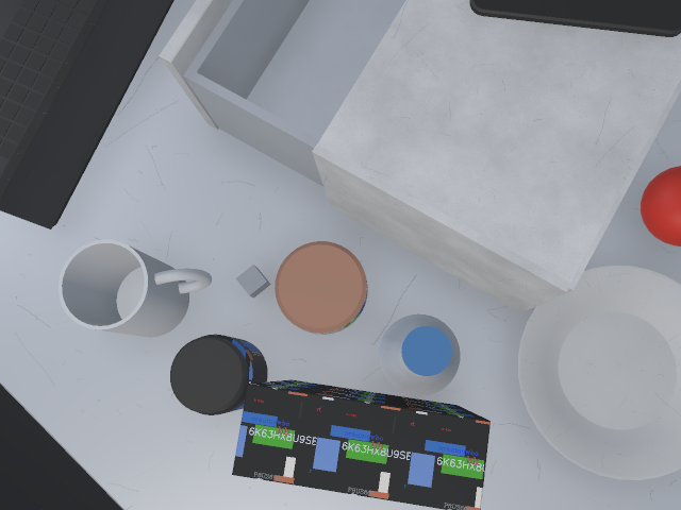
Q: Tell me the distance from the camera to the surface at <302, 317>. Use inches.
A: The camera is 23.8 in from the surface at <302, 317>.
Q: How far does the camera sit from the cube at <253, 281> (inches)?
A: I'd estimate 24.7 in.
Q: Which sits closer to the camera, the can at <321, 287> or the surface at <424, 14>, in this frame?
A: The surface at <424, 14>, I think.
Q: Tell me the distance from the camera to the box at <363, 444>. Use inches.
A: Maybe 16.4 in.
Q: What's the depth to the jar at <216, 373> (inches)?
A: Somewhere near 21.2 in.
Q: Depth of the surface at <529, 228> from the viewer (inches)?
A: About 18.6 in from the camera.
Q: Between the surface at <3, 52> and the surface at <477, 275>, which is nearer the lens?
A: The surface at <477, 275>.
